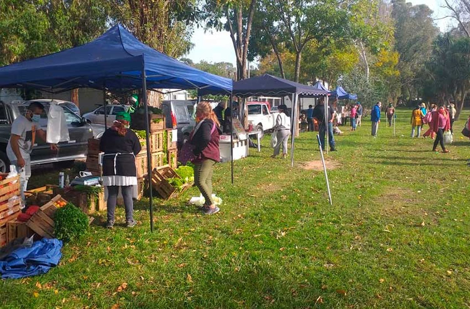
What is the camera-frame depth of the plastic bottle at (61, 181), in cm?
625.8
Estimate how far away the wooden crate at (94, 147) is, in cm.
699.2
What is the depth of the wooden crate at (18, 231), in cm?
463.7
